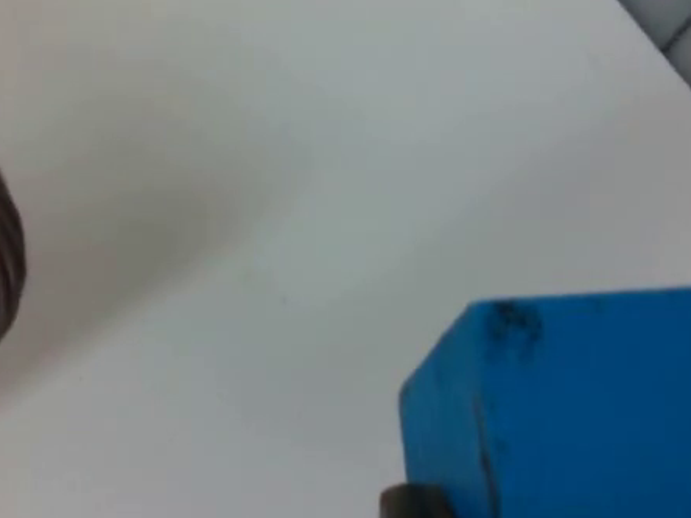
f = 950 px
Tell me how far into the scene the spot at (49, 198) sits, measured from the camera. It's 42.8 cm away.
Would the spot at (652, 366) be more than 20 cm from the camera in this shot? No.
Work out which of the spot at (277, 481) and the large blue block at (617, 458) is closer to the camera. The large blue block at (617, 458) is closest.
